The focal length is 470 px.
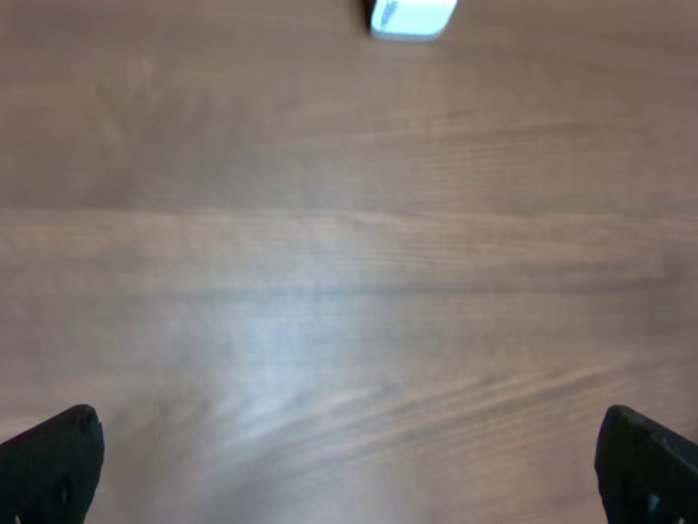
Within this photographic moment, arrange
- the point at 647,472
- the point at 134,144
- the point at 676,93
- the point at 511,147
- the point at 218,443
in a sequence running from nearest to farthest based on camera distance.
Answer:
the point at 647,472
the point at 218,443
the point at 134,144
the point at 511,147
the point at 676,93

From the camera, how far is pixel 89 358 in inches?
14.29

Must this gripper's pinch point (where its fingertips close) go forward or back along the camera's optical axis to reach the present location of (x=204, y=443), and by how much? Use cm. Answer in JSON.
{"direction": "forward", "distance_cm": 27.4}

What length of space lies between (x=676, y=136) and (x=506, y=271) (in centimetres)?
33.5

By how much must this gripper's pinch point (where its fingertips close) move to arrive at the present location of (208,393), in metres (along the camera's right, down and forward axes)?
(-0.111, 0.073, 0.284)

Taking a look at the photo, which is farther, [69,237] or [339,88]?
[339,88]

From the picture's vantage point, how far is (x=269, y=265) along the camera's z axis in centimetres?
42.2

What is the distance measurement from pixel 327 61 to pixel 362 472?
40.2cm

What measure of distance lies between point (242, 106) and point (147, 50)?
0.104 meters

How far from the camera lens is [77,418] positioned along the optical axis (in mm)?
85

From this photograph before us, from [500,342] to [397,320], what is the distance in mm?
108

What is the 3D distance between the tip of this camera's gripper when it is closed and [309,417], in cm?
31.7

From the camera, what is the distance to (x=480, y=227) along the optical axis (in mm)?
491

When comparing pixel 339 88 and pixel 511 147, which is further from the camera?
pixel 511 147

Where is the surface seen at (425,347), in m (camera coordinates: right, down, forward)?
(0.070, 0.079, 0.440)

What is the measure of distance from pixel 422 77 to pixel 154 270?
0.349m

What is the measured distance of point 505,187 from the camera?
0.515 metres

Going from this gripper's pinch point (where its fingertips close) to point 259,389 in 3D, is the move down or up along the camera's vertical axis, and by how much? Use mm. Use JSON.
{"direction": "down", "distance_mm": 72}

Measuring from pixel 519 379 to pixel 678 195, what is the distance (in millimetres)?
332

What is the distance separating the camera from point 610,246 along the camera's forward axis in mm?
530

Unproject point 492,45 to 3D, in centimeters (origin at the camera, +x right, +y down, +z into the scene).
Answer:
(17.1, -25.8, 56.6)

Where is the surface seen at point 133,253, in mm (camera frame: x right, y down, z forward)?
(-182, -7, 393)

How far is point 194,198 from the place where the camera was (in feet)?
1.379

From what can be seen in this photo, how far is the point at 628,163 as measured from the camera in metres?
0.573

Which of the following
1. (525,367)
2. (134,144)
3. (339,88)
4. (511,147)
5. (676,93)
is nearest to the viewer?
(134,144)

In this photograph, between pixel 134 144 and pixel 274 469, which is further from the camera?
pixel 134 144

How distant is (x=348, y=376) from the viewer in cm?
41.4
